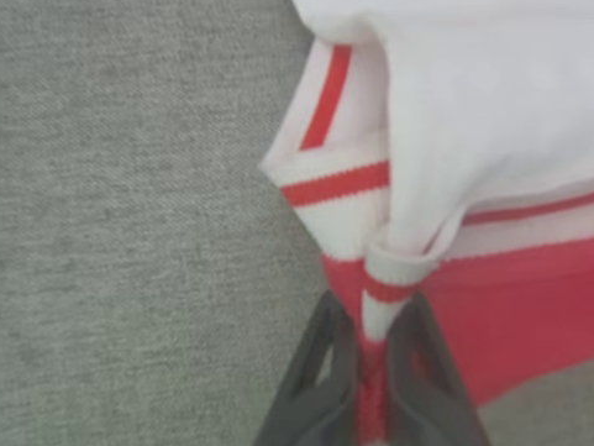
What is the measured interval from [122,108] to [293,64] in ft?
0.134

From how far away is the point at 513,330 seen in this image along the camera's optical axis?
0.132m

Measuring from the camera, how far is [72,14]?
0.513 feet

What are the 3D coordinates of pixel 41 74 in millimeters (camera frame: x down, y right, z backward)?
(-34, -58, -152)

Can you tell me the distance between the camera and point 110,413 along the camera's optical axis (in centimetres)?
13.4

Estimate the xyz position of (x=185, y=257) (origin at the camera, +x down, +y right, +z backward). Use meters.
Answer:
(0.008, -0.024, -0.141)

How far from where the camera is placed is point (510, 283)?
13.1 cm

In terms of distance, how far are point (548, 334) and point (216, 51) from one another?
4.10 inches

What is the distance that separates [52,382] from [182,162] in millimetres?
55

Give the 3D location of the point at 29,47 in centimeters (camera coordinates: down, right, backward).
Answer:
(-4.1, -6.2, -15.4)

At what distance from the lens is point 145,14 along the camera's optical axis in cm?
15.6

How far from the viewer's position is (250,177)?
145 mm

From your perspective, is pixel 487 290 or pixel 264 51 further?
pixel 264 51

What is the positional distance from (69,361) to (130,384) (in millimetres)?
14

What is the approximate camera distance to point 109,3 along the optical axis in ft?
0.515

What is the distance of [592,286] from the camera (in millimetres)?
132

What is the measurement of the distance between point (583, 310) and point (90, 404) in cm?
11.2

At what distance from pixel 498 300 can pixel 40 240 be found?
0.336 ft

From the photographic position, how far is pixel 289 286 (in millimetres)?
139
